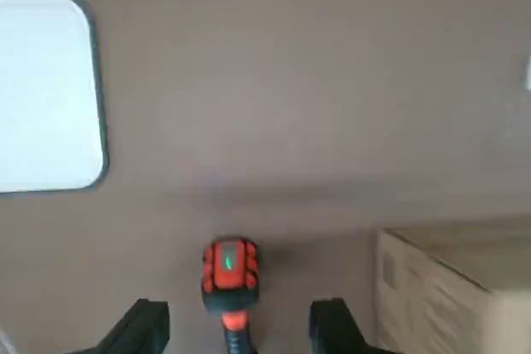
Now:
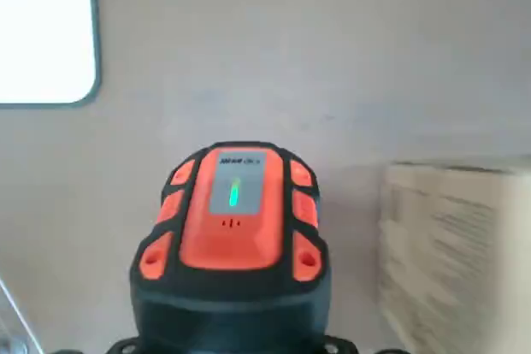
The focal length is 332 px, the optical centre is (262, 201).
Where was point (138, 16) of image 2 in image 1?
[143, 106]
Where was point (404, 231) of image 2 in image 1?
[400, 299]
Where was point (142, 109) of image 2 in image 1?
[151, 190]
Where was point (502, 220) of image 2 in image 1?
[486, 330]
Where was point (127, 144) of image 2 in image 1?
[138, 223]
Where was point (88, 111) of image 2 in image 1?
[99, 194]
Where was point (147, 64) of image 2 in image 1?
[154, 149]
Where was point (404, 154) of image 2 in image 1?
[394, 219]
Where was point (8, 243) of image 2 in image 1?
[25, 320]
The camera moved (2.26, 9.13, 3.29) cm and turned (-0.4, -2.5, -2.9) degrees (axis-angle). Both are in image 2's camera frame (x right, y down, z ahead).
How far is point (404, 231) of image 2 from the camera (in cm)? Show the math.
Match in image 1: (400, 299)
Lens distortion: small
Corrected for the turn = (400, 299) rotated by (0.4, 2.5, 2.9) degrees = (412, 306)
Parallax in y = 306 - 231 = 75 px
Pixels from centre = 306 - 201 = 105 px
Depth = (focal length * move down - pixels from centre * move ahead) / parallax = (332 * 9.13 - 105 * 3.29) / 75 = (3031.16 - 345.45) / 75 = 2685.71 / 75 = 35.8 cm
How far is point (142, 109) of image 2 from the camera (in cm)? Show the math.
Match in image 1: (151, 190)
Lens distortion: small
Corrected for the turn = (151, 190) rotated by (0.4, 2.5, 2.9) degrees = (168, 183)
Parallax in y = 183 - 109 = 74 px
Pixels from centre = 183 - 201 = -18 px
Depth = (focal length * move down - pixels from centre * move ahead) / parallax = (332 * 9.13 - (-18) * 3.29) / 74 = (3031.16 - (-59.22)) / 74 = 3090.38 / 74 = 41.8 cm
